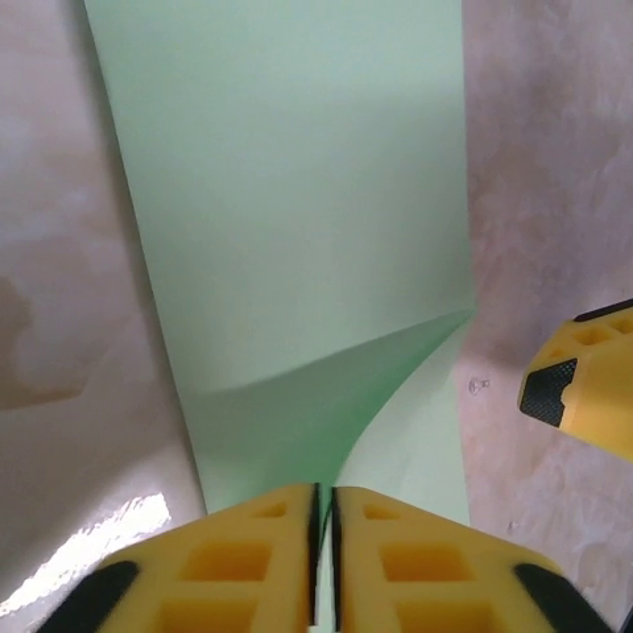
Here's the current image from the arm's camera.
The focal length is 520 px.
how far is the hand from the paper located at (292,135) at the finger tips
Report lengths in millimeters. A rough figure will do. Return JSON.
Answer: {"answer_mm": 85}
